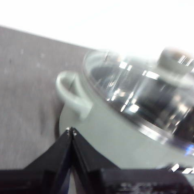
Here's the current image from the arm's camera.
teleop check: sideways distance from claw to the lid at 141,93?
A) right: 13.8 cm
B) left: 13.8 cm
A
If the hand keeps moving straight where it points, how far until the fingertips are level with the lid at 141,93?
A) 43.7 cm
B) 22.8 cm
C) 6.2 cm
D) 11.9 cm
B
